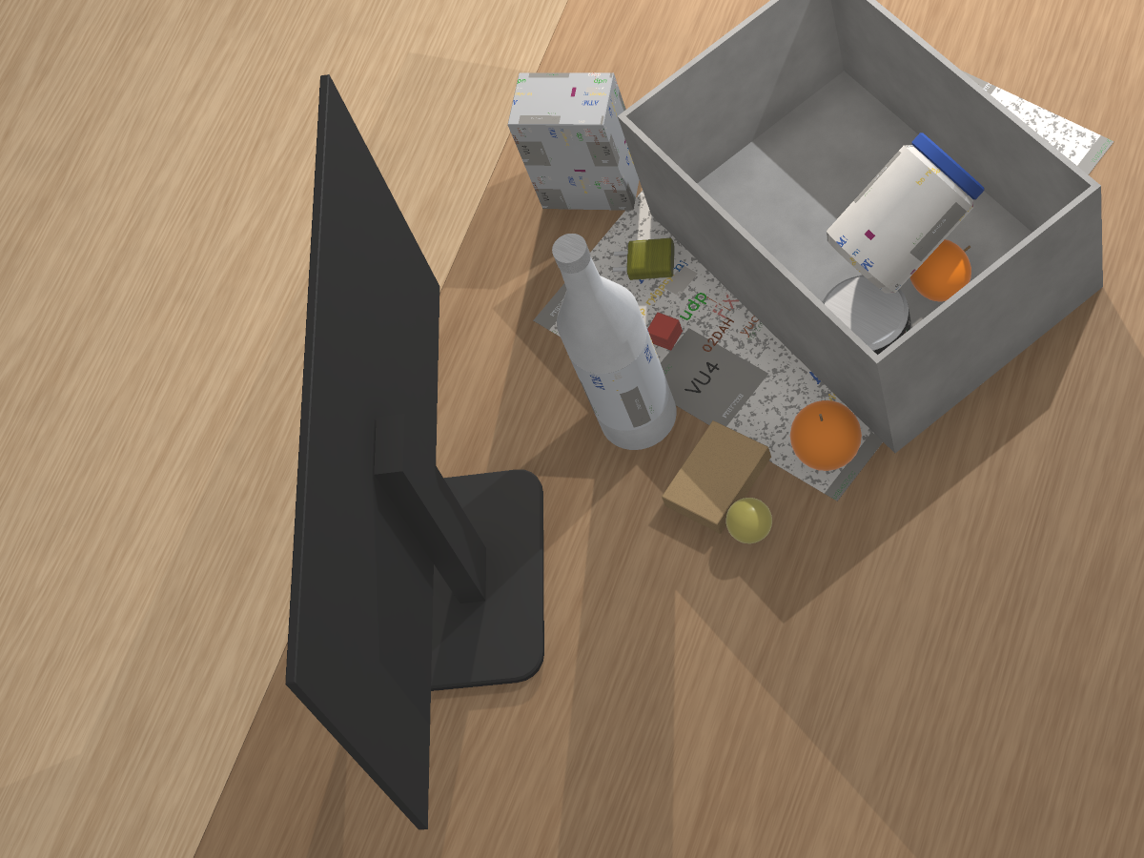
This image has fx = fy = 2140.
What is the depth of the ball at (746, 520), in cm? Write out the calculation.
Actual size ≈ 4.2 cm
Edges: (725, 520), (771, 520)
Size in the image = 771 - 725 = 46 px
Depth = focal length × actual size / size in the image = 2140 × 4.2 / 46 = 195.4 cm
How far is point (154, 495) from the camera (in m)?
3.125
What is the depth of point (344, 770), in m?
1.976
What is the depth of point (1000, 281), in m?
1.897
